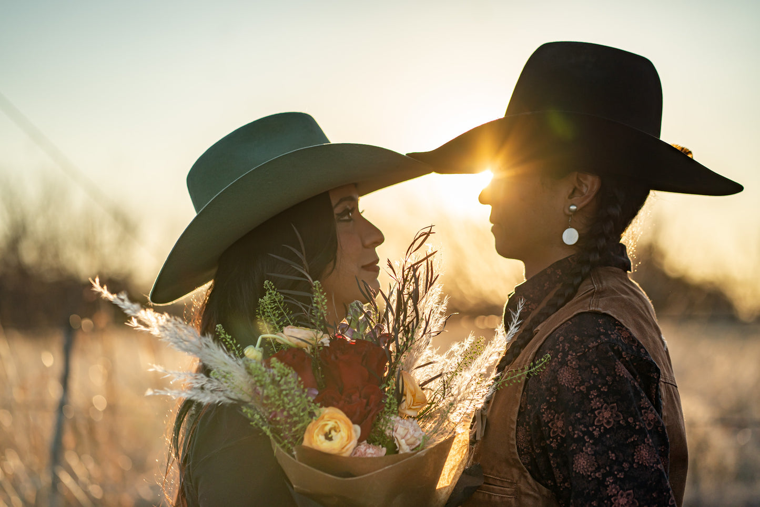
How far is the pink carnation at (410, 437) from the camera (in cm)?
185.8
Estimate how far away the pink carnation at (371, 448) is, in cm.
184.5
